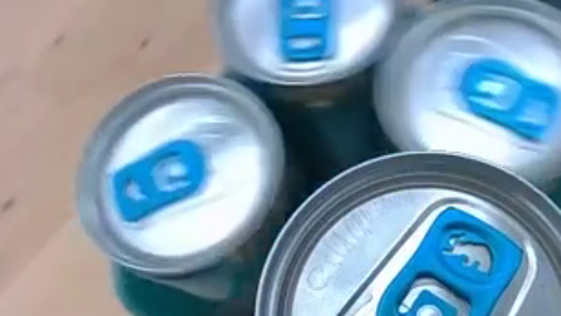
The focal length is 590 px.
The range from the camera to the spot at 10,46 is 36.1cm.
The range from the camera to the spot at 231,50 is 16.0cm.
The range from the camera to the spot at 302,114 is 15.9cm.
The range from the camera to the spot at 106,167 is 15.5cm.
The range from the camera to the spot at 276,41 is 15.7cm.
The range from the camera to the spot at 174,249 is 14.0cm.
